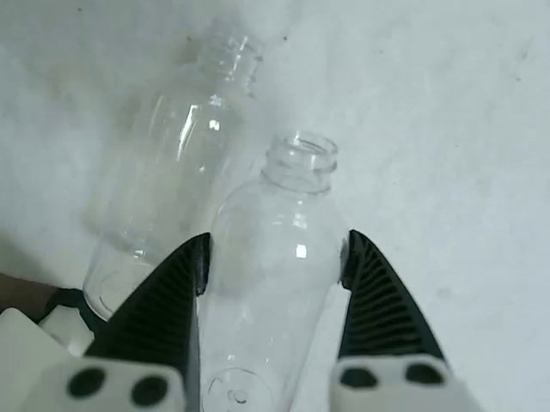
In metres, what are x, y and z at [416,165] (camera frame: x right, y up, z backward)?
(0.061, 0.019, -0.177)

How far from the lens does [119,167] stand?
0.168m

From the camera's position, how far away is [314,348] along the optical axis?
221 millimetres

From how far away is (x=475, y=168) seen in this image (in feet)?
0.590

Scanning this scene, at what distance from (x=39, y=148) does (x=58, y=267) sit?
0.059 m

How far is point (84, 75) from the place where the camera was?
153 mm

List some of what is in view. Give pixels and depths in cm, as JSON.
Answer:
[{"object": "capless bottle", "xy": [275, 257], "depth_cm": 16.4}]

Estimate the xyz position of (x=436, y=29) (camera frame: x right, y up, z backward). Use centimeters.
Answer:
(6.1, 7.1, -15.5)

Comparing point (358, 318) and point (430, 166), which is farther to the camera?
point (430, 166)

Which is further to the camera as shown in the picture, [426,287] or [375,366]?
[426,287]

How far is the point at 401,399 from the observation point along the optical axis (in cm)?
7.1

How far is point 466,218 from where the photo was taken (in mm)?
190

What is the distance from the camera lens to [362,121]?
16.7 cm

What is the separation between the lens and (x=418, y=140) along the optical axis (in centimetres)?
17.3

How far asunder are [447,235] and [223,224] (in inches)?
4.37

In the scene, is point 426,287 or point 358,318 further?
point 426,287

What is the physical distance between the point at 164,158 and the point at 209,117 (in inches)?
1.06

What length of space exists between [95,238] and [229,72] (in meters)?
0.098
